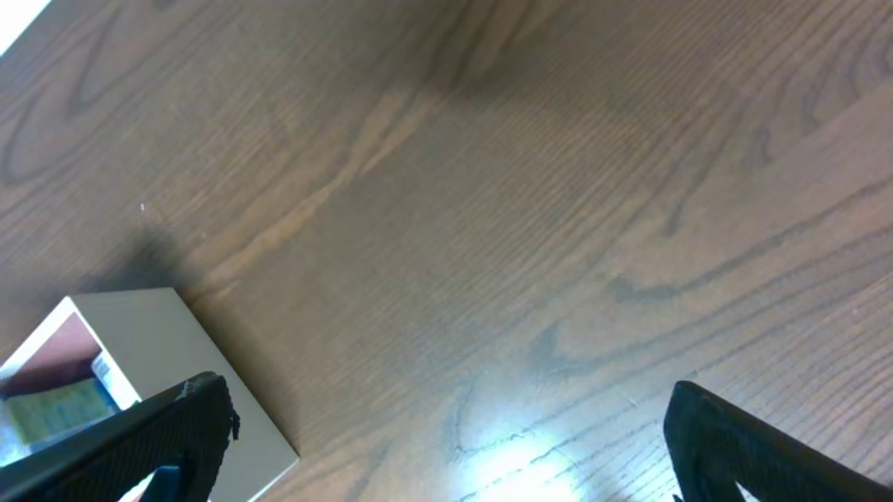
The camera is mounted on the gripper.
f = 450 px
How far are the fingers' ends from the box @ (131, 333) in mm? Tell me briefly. Distance is 326mm.
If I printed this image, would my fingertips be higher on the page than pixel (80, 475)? Yes.
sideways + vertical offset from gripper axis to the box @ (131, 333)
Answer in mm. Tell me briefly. Shift 228mm left and 122mm down.
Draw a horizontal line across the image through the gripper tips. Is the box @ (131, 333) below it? No.
